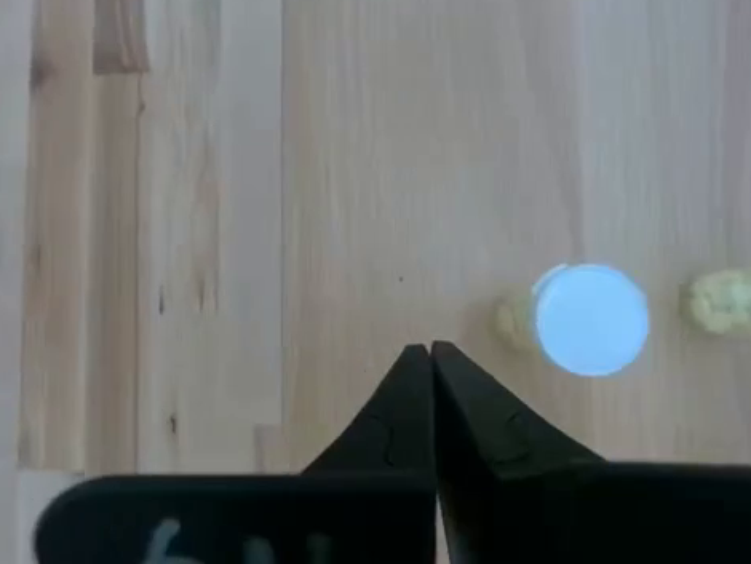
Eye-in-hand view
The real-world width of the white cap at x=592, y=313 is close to 1.1in.
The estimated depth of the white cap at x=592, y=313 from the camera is 4.7in.
